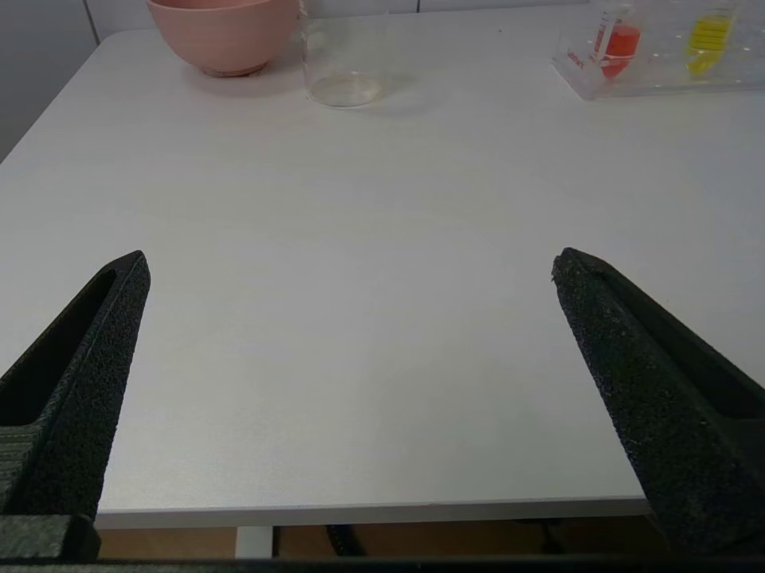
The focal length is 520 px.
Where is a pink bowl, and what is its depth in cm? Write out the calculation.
Location: (228, 34)
Endpoints: (163, 38), (288, 38)
Apparent size = 288 - 163 = 125 px
Real size ≈ 11.6 cm
Depth = focal length * real size / apparent size = 520 * 11.6 / 125 = 48.3 cm
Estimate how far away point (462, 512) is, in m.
0.207
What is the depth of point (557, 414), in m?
0.231
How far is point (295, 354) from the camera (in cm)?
26.5
